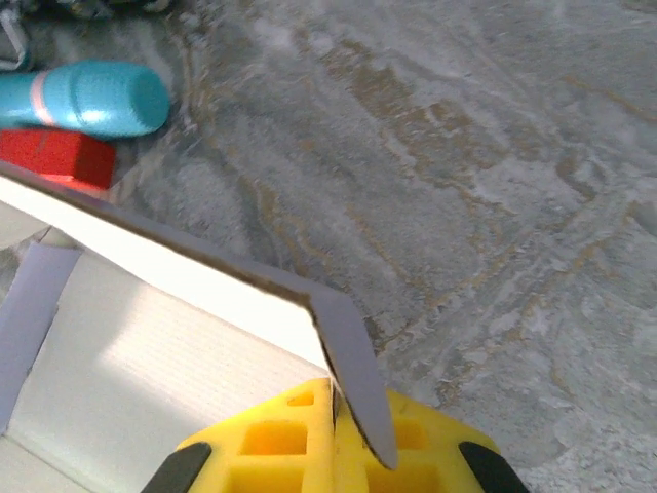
**Question:** How far is the spot at 138,96 away from the spot at 139,392 in mm? Just the number.
**Answer:** 172

**Question:** distance camera the spot at 260,429
Answer in mm. Just the number.
**Answer:** 71

**Question:** How far does the camera sit from the spot at 138,96 in mm? Just the number.
**Answer:** 226

**Question:** Can you tell how far the spot at 136,475 is from the camera in mm? Just the number.
**Answer:** 225

